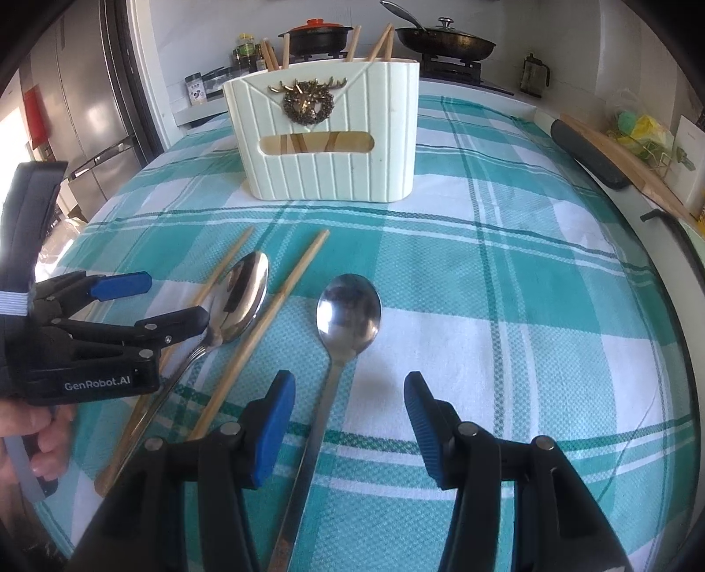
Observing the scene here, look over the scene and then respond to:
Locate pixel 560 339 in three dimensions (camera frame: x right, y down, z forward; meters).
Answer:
(0.138, 0.023, 0.135)

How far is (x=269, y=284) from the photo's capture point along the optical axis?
0.175 m

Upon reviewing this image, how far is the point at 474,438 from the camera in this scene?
0.069 m

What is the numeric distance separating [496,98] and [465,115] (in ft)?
0.467

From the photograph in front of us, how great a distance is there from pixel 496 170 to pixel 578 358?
0.784ft

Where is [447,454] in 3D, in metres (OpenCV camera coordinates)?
(0.030, 0.045, 0.068)

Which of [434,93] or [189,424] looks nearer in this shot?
[189,424]

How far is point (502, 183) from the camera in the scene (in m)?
0.241

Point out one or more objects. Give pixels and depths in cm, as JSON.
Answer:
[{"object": "brass stag emblem", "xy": [308, 103], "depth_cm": 15.4}, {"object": "smaller polished steel spoon", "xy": [347, 317], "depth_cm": 13.8}, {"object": "tabletop", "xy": [550, 308], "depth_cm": 15.0}]

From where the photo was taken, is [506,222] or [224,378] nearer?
[224,378]

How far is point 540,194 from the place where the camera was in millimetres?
230

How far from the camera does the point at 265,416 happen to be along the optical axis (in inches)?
3.27

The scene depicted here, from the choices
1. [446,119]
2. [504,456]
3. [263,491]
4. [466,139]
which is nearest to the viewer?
[504,456]

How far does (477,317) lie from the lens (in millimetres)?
151

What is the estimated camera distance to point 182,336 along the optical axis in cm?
13.2

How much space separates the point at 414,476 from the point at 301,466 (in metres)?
0.053

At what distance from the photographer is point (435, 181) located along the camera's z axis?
0.243m

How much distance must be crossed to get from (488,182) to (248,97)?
24.6cm
